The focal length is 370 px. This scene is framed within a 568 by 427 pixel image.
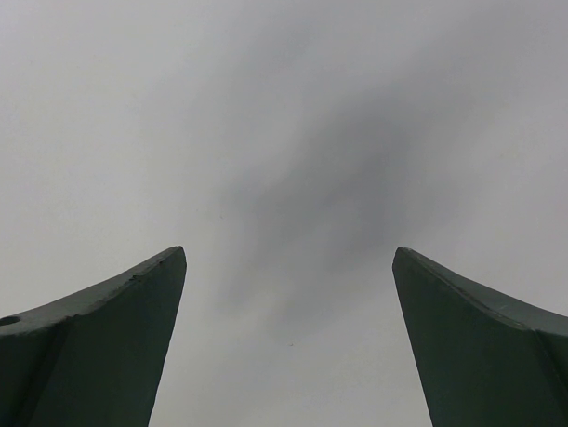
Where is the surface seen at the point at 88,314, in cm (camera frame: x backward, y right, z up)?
(-8.3, -4.4, -2.3)

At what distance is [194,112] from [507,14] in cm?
20.2

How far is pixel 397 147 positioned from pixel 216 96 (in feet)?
0.380

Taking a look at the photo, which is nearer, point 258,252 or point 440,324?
point 440,324

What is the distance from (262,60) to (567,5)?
19.2 cm

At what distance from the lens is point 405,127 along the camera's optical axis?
225 millimetres

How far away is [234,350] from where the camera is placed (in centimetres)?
23.8

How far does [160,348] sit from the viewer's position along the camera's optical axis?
127mm

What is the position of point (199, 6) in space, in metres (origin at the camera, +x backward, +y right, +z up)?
(-0.221, -0.051, 0.126)

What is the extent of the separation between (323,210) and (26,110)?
7.64 inches

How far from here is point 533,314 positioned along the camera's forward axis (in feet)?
0.262

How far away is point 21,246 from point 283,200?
16.9 cm

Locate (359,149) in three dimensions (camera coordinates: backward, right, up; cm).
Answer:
(-22.6, 4.6, 4.0)

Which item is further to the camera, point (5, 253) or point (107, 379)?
point (5, 253)

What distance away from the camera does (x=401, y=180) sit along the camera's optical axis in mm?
227

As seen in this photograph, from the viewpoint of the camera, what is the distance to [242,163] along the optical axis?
0.746 feet

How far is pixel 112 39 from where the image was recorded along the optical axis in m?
0.223

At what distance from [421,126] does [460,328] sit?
0.161 metres

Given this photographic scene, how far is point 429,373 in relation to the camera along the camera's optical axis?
0.114 m

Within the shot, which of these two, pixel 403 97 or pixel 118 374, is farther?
pixel 403 97

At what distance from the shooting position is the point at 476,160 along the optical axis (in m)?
0.226
